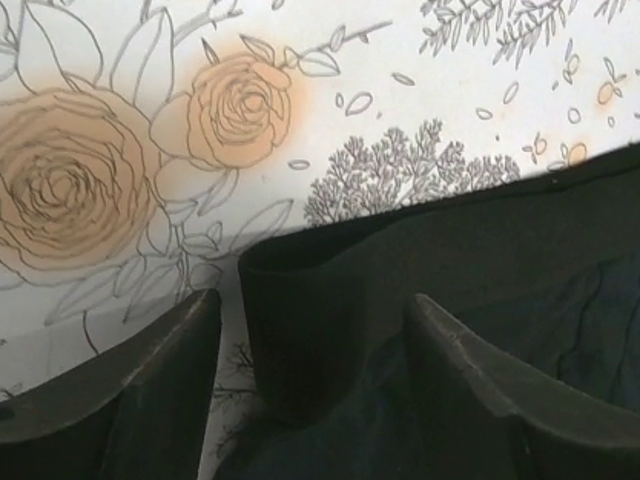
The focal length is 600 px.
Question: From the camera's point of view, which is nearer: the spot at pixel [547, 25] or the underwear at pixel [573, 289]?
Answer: spot at pixel [547, 25]

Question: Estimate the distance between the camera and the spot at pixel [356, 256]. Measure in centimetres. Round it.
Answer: 16

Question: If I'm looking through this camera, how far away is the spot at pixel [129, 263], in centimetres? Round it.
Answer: 13

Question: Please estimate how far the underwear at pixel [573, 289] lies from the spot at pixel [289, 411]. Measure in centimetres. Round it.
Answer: 14

